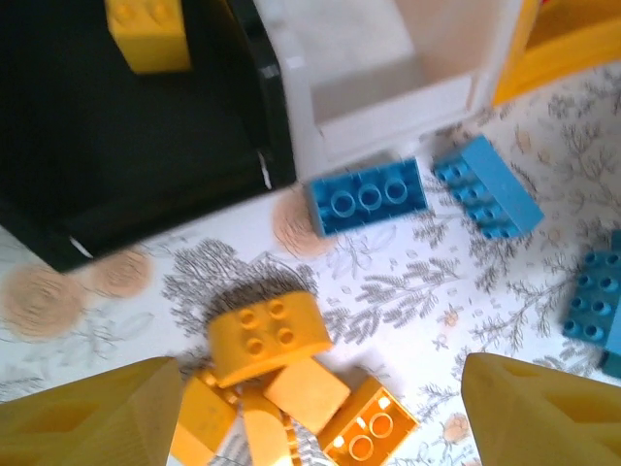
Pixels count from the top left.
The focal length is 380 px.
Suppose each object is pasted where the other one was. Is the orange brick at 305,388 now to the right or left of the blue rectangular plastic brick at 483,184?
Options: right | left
right

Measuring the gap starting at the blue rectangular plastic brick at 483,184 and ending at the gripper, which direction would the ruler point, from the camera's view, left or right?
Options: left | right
left

